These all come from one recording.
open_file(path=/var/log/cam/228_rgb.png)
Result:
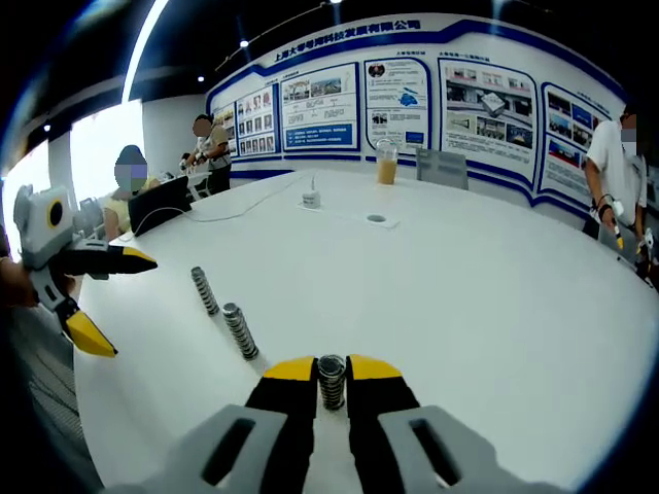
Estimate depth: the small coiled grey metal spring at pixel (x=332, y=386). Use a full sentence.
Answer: Measured from the camera, the small coiled grey metal spring at pixel (x=332, y=386) is 106mm away.
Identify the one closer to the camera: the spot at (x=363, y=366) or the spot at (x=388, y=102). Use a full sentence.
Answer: Between the spot at (x=363, y=366) and the spot at (x=388, y=102), the lens is nearest to the spot at (x=363, y=366).
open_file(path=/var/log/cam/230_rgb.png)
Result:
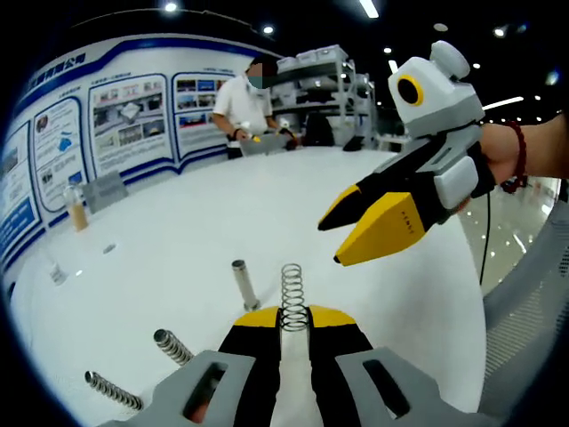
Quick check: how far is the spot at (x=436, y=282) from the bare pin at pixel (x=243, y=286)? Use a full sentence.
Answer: The distance of the spot at (x=436, y=282) from the bare pin at pixel (x=243, y=286) is about 220mm.
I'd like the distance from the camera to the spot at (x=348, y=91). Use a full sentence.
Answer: The distance from the camera to the spot at (x=348, y=91) is 2539mm.
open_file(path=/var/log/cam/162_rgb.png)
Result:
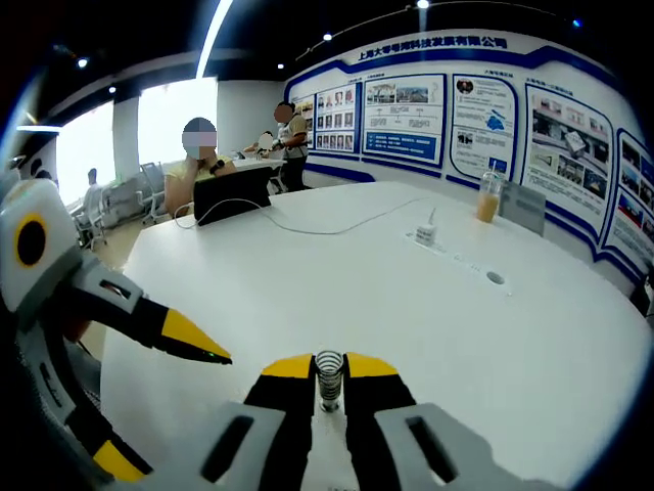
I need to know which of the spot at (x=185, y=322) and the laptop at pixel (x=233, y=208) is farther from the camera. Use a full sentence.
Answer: Measured from the camera, the farther of the spot at (x=185, y=322) and the laptop at pixel (x=233, y=208) is the laptop at pixel (x=233, y=208).
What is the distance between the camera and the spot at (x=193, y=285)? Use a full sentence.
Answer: The spot at (x=193, y=285) has a depth from the camera of 276mm.
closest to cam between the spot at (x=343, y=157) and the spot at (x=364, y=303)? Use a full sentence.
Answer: Comparing how far the spot at (x=343, y=157) and the spot at (x=364, y=303) are from the camera, the nearer is the spot at (x=364, y=303).
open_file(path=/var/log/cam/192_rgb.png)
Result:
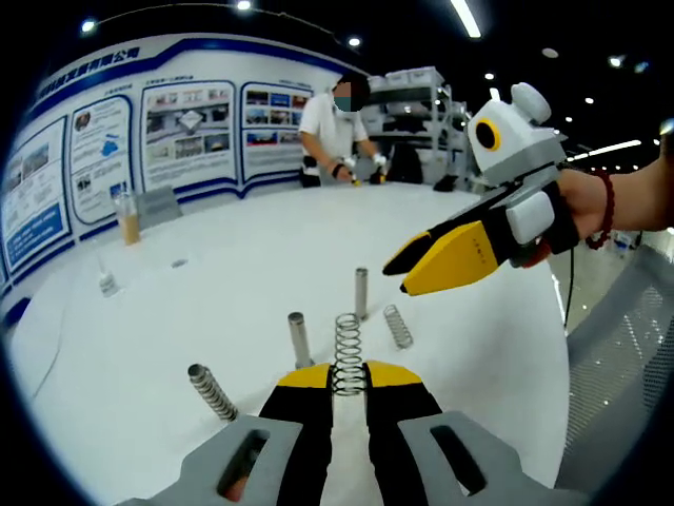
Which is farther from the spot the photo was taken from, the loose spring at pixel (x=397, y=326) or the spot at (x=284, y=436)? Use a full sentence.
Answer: As for the loose spring at pixel (x=397, y=326) and the spot at (x=284, y=436), the farther away is the loose spring at pixel (x=397, y=326).
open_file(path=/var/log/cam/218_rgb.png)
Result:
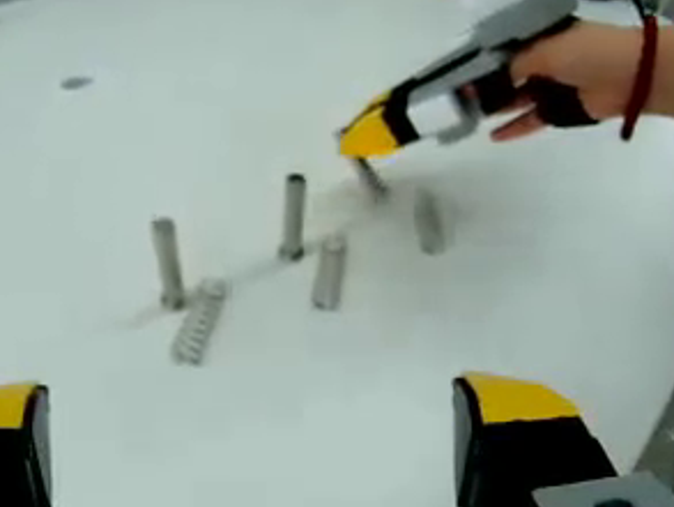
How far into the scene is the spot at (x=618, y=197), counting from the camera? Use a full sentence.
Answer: The distance from the camera to the spot at (x=618, y=197) is 398mm.
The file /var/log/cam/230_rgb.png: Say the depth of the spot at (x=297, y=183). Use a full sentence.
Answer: The spot at (x=297, y=183) appears at a camera distance of 554mm.
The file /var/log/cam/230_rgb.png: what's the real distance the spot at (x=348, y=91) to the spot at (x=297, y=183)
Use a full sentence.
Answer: The distance of the spot at (x=348, y=91) from the spot at (x=297, y=183) is about 2999mm.
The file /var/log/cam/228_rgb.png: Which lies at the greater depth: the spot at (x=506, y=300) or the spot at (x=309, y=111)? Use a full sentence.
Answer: Ranking the spot at (x=506, y=300) and the spot at (x=309, y=111) by depth, the farther comes out as the spot at (x=309, y=111).
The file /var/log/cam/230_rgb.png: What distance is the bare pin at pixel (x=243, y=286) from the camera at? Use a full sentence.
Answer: In camera coordinates, the bare pin at pixel (x=243, y=286) has a depth of 154mm.
